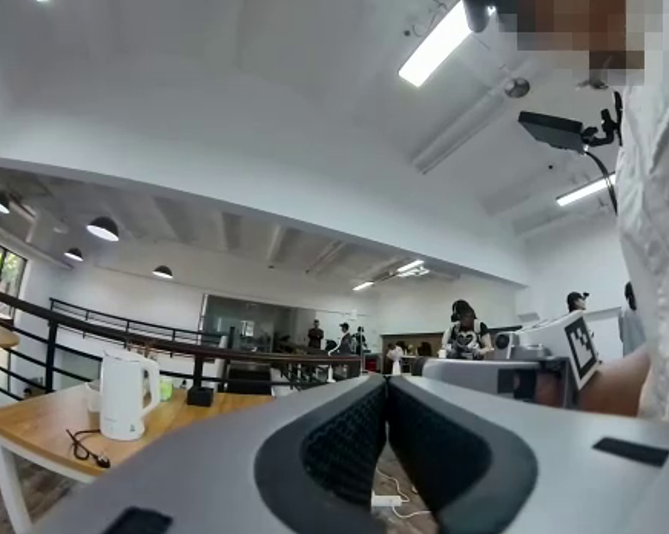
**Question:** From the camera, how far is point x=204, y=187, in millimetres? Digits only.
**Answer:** 1879

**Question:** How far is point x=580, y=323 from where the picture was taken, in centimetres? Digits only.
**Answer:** 14.7

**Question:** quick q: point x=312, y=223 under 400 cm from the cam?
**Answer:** yes

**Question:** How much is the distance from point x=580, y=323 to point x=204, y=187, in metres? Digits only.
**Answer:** 2.325

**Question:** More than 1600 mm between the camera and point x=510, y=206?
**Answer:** yes

